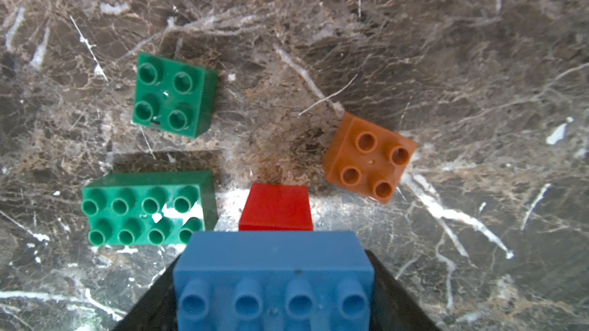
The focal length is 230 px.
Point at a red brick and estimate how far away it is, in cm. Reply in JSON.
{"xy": [275, 207], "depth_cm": 11.2}
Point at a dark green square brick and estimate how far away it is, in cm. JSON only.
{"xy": [173, 96], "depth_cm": 10.9}
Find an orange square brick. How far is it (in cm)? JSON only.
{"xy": [370, 159], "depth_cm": 10.9}
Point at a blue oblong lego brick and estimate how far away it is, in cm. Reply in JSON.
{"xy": [273, 256], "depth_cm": 7.9}
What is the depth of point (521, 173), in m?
0.13
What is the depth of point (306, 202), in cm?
11.7
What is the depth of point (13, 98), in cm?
13.5
